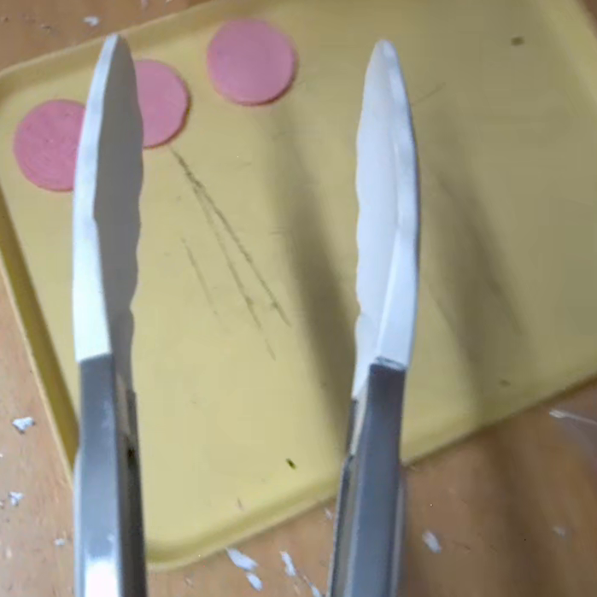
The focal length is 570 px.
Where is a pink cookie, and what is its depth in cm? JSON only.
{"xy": [252, 54], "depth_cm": 28.3}
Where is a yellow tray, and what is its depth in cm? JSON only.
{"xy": [571, 257], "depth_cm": 27.3}
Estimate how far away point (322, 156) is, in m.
0.276
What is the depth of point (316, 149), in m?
0.277
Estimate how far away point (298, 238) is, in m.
0.267
